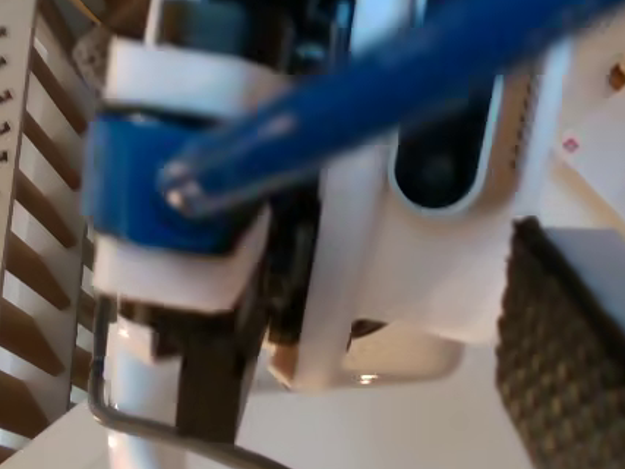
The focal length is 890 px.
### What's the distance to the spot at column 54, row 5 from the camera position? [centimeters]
351.2 cm

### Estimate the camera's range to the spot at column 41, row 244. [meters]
3.737 m

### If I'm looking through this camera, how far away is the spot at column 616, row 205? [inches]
56.3 in

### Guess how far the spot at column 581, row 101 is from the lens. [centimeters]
154.4 cm

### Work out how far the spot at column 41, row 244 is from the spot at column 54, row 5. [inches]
38.8 in

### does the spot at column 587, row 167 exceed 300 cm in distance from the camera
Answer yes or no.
no

